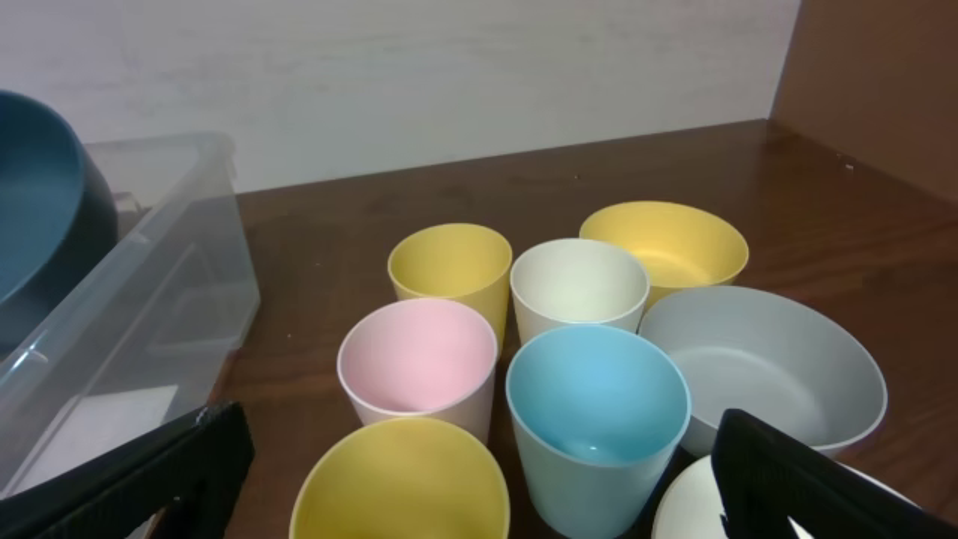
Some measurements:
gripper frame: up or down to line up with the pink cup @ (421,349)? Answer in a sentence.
To aim directly at the pink cup @ (421,349), the end effector must shift, in its own frame, down.

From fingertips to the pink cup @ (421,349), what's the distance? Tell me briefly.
183mm in a straight line.

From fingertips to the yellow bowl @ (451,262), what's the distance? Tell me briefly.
242mm in a straight line.

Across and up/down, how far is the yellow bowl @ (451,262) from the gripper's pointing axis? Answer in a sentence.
Shift 18mm to the left and 64mm down.

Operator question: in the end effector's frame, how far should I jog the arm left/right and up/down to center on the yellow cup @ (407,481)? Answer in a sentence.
It's 29mm to the left and 101mm down in the gripper's frame.

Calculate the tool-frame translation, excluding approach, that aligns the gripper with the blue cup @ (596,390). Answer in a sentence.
The alignment correction needed for the blue cup @ (596,390) in gripper coordinates is 62mm to the right and 91mm down.

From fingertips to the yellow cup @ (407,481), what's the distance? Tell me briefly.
133mm in a straight line.

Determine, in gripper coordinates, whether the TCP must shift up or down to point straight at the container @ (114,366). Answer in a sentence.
For pointing at the container @ (114,366), the required vertical shift in the gripper's own frame is down.

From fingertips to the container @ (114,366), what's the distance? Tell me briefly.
219mm in a straight line.

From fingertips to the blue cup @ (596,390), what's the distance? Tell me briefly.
172mm in a straight line.

